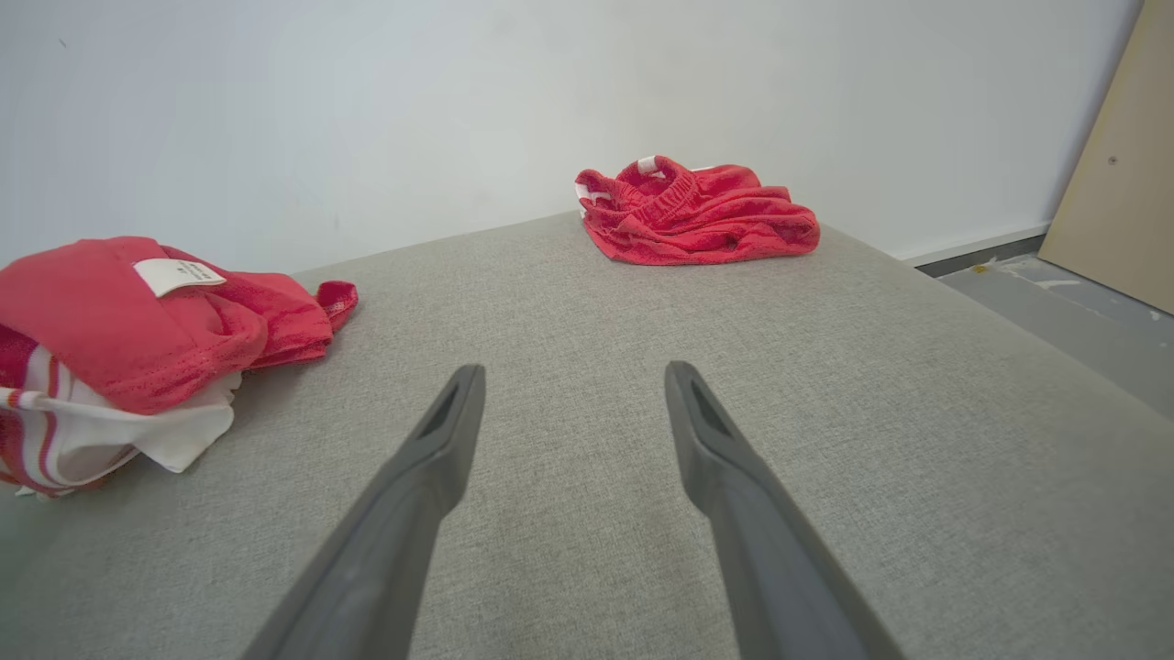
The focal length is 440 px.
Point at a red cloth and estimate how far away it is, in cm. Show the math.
Pixel: (670, 216)
Opposite edges: (584, 210), (810, 210)
Apparent size = 810 - 584 = 226 px
Physical size ≈ 18.1 cm
Depth = focal length * physical size / apparent size = 440 * 18.1 / 226 = 35.2 cm
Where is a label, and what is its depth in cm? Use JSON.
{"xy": [169, 273], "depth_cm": 21.2}
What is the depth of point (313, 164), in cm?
53.2
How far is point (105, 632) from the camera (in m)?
0.159
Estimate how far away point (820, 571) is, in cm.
6.0
